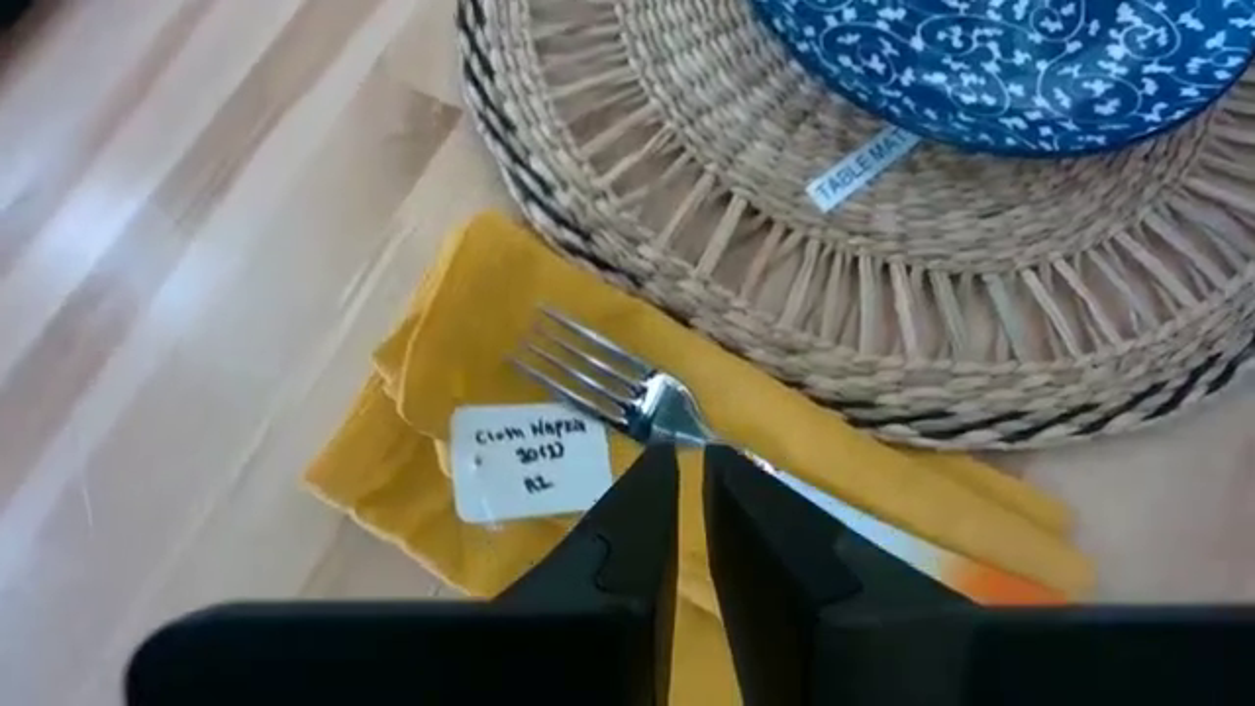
Suppose a camera move to centre the blue-patterned plate near (1008, 77) is too small. Which side of centre will the blue-patterned plate near (1008, 77) still be on, left or right? Answer: Right.
After a pan to centre the yellow napkin near (938, 493) that stops halfway, on which side of centre does the yellow napkin near (938, 493) remain, right or left? Answer: Right.
